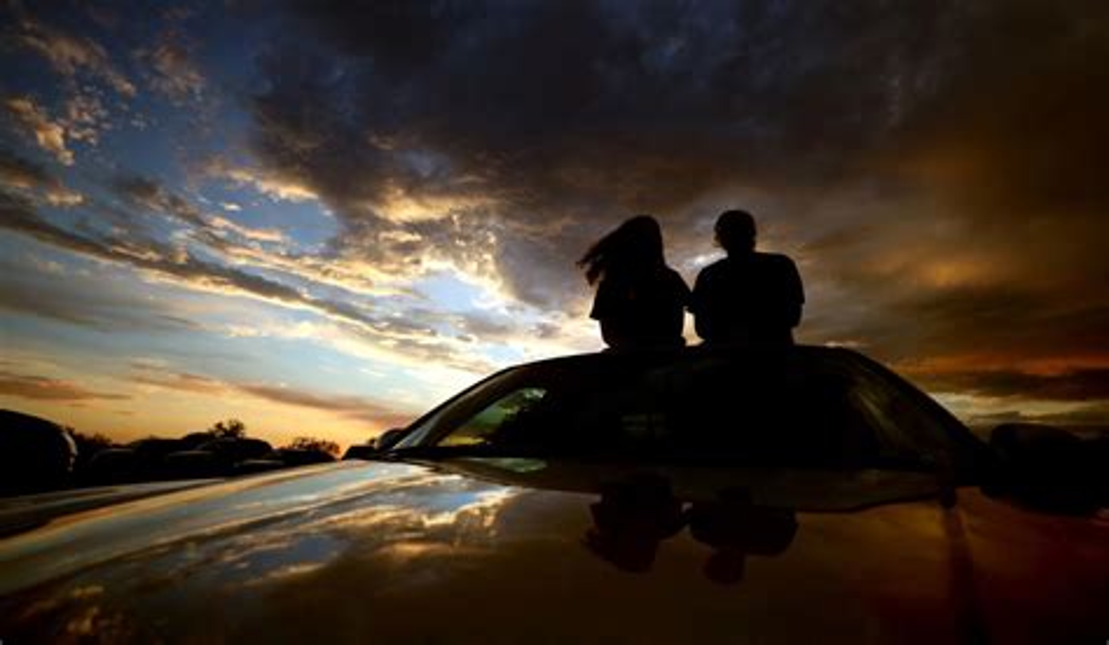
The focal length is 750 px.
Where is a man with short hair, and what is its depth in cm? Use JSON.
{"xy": [747, 290], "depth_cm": 307.4}
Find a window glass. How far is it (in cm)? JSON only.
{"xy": [700, 414], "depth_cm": 188.0}
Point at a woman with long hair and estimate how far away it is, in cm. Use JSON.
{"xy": [635, 288], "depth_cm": 329.1}
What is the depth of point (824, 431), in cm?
179.8
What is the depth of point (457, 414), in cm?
220.4
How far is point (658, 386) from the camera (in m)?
1.989
